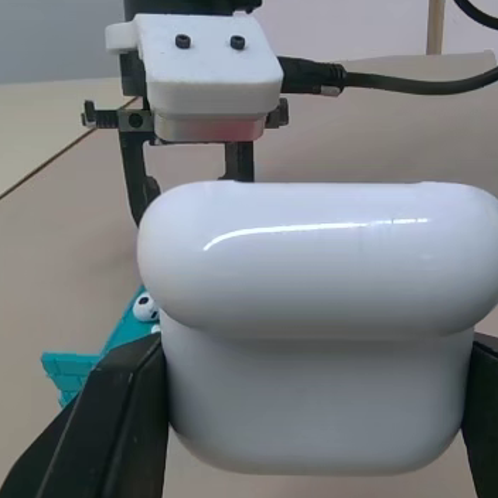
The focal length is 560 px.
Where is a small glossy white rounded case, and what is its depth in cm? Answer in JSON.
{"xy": [321, 306], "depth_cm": 7.2}
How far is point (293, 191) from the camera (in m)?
0.074
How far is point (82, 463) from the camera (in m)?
0.064
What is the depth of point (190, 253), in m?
0.071
